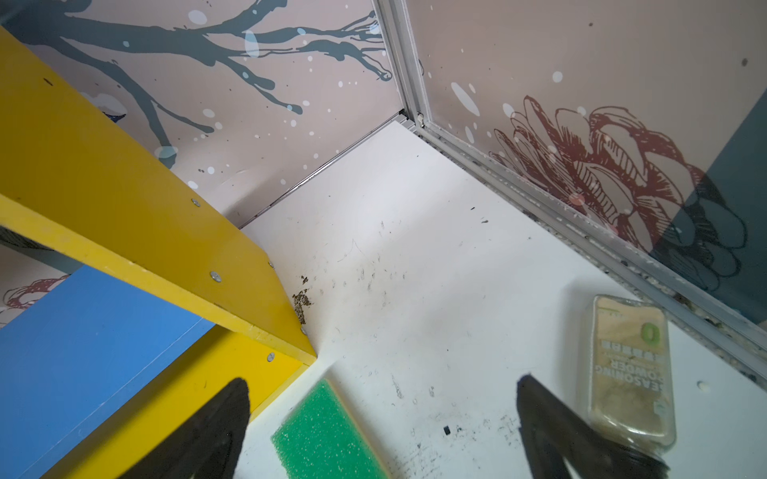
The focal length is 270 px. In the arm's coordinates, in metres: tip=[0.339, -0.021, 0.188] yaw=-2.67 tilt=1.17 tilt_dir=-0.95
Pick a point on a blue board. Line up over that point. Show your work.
Blue board: pixel (97, 338)
Spot straight below the gripper: (449, 433)
Offset right in the image ≈ -0.260 m
Offset up in the image ≈ 0.060 m
Image right, in the arm's axes = (cos(yaw), sin(yaw)) = (cos(-2.67), sin(-2.67)) = (-0.891, -0.454)
Image up, in the arm's axes = (-sin(yaw), cos(yaw)) = (0.454, -0.891)
Move = offset right × image right + offset up × image up = -0.260 × (-0.891, -0.454) + 0.060 × (0.454, -0.891) = (0.259, 0.065) m
Goal = tip + move = (0.339, -0.021) + (0.259, 0.065) = (0.598, 0.044) m
Length of the move = √(0.259² + 0.065²) = 0.267 m
Lined up before the move (within 0.02 m)? 0.267 ≥ 0.02, so no
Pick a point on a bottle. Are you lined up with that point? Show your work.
Bottle: pixel (627, 393)
Spot straight below the gripper: (449, 433)
Offset right in the image ≈ 0.121 m
Offset up in the image ≈ 0.013 m
Image right, in the arm's axes = (cos(yaw), sin(yaw)) = (cos(-2.67), sin(-2.67)) = (-0.891, -0.454)
Image up, in the arm's axes = (-sin(yaw), cos(yaw)) = (0.454, -0.891)
Move = offset right × image right + offset up × image up = 0.121 × (-0.891, -0.454) + 0.013 × (0.454, -0.891) = (-0.102, -0.067) m
Goal = tip + move = (0.339, -0.021) + (-0.102, -0.067) = (0.237, -0.088) m
Length of the move = √((-0.102)² + (-0.067)²) = 0.122 m
Lined up (within 0.02 m)? 0.122 ≥ 0.02, so no
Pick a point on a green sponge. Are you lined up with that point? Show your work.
Green sponge: pixel (320, 444)
Spot straight below the gripper: (449, 433)
Offset right in the image ≈ -0.112 m
Offset up in the image ≈ -0.004 m
Image right, in the arm's axes = (cos(yaw), sin(yaw)) = (cos(-2.67), sin(-2.67)) = (-0.891, -0.454)
Image up, in the arm's axes = (-sin(yaw), cos(yaw)) = (0.454, -0.891)
Move = offset right × image right + offset up × image up = -0.112 × (-0.891, -0.454) + (-0.004) × (0.454, -0.891) = (0.098, 0.054) m
Goal = tip + move = (0.339, -0.021) + (0.098, 0.054) = (0.437, 0.033) m
Length of the move = √(0.098² + 0.054²) = 0.112 m
Lined up (within 0.02 m)? 0.112 ≥ 0.02, so no
